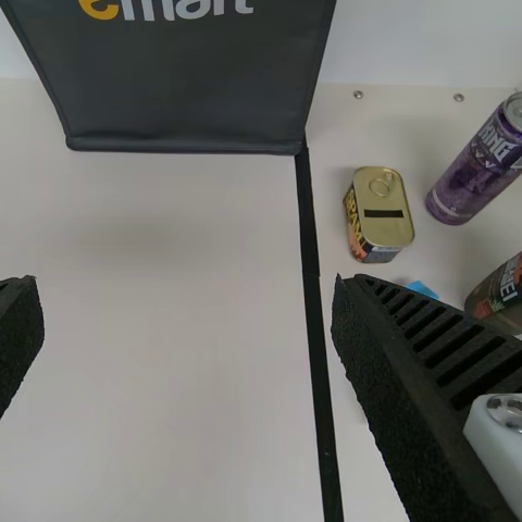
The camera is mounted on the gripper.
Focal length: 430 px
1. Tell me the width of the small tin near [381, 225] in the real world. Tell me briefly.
The small tin near [381, 225]: about 6 centimeters.
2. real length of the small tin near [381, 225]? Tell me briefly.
Estimated 11 centimeters.
